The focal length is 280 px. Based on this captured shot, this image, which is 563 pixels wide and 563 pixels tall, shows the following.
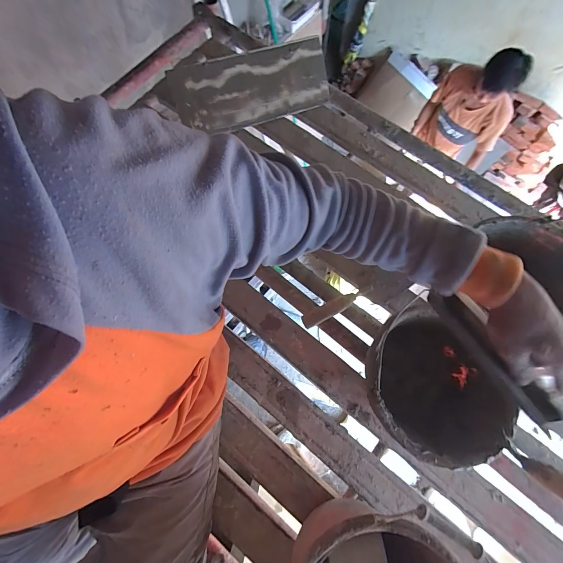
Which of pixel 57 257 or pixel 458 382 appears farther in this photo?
pixel 458 382

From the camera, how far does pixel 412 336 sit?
23.79 inches

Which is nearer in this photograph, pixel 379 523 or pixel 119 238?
pixel 119 238

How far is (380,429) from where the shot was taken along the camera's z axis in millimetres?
572

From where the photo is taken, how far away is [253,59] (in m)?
0.709

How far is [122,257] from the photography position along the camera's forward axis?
0.142 meters

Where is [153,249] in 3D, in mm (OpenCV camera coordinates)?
(-68, -17, 150)

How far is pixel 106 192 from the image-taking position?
12.8cm

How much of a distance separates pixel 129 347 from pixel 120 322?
2.5 centimetres

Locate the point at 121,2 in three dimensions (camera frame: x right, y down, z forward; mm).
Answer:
(-637, -1112, 1128)

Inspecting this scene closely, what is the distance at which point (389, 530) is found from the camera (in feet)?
1.210

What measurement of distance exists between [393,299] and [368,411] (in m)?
0.243

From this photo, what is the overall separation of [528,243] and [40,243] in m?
0.727

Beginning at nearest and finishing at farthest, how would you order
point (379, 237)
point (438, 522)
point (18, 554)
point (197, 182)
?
point (197, 182) < point (379, 237) < point (438, 522) < point (18, 554)

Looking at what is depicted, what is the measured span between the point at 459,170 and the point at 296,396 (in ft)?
2.295

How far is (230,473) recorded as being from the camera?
0.556m

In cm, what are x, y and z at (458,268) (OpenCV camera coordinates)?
(17.9, -1.4, 28.7)

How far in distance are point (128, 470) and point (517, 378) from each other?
1.491 feet

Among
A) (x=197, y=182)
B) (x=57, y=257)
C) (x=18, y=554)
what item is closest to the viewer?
(x=57, y=257)

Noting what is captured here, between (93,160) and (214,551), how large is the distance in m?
0.683

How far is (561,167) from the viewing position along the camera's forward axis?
1940mm

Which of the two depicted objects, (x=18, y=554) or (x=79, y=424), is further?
(x=18, y=554)

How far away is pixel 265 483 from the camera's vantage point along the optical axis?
1.792 ft
